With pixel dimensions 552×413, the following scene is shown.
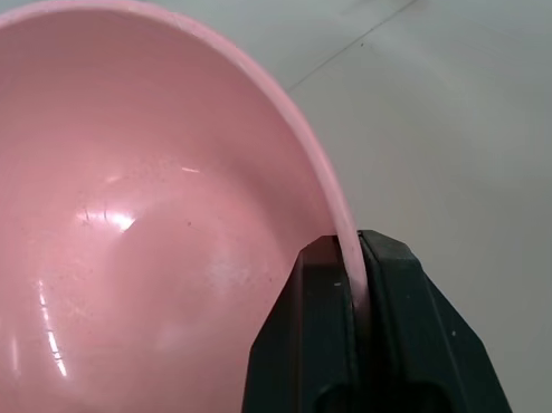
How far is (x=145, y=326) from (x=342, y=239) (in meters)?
0.085

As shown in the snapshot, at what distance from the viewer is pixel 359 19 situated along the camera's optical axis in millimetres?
230

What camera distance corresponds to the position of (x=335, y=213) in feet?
0.246

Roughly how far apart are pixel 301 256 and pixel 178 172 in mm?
67

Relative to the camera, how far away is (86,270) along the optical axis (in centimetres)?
14.2

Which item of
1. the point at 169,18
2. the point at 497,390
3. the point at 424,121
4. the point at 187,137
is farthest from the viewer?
the point at 424,121

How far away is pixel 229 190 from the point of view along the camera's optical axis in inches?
4.84

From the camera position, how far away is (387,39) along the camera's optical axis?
0.695 ft

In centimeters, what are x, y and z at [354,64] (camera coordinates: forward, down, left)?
(21.3, -6.9, -3.8)

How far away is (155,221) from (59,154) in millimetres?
34

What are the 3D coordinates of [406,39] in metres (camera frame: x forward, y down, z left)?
(0.206, -0.079, -0.062)

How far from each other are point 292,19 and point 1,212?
186 millimetres

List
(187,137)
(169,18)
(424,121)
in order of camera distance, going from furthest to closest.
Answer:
1. (424,121)
2. (187,137)
3. (169,18)

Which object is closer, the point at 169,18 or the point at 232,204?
the point at 169,18

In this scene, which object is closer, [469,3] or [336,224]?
[336,224]

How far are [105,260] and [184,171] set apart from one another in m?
0.040

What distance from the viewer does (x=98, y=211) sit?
14.1 centimetres

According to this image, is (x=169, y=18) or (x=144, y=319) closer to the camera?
(x=169, y=18)

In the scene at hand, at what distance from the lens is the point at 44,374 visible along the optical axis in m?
0.139

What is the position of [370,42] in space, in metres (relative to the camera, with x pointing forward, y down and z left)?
(0.216, -0.081, -0.047)

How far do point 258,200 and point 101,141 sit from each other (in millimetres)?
51

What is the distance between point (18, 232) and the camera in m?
0.142

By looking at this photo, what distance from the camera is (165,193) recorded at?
133 millimetres
